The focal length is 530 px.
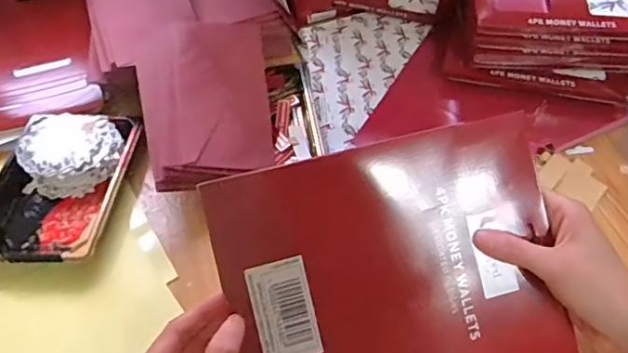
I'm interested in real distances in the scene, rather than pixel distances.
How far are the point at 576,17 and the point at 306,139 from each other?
0.30m

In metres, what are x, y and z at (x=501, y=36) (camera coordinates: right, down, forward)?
(0.194, -0.145, 0.521)

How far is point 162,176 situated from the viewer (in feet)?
1.59

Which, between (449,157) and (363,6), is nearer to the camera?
(449,157)

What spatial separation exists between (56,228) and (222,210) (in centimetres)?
23.2

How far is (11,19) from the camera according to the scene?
0.68 meters

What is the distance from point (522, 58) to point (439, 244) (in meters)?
0.26

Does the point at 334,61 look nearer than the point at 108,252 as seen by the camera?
No

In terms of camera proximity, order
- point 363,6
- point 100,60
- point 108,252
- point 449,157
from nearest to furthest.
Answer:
1. point 449,157
2. point 108,252
3. point 100,60
4. point 363,6

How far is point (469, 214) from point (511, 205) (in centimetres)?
3.1

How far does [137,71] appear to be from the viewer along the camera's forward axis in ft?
1.80

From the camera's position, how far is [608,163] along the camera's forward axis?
0.50 meters

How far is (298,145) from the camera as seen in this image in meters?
0.54

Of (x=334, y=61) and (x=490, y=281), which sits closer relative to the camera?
(x=490, y=281)

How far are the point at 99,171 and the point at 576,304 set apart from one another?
435 millimetres

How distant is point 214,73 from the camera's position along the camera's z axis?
22.02 inches

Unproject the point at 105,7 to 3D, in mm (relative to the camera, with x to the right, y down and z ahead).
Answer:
(-213, -177, 578)

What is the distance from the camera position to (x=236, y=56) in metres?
0.58

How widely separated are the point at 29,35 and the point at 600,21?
64.0cm

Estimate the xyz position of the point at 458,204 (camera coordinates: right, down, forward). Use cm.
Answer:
(10.7, 2.1, 38.0)

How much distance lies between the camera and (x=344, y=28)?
655 mm

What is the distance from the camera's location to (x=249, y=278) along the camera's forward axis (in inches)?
14.84

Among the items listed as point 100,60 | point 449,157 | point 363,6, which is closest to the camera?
point 449,157
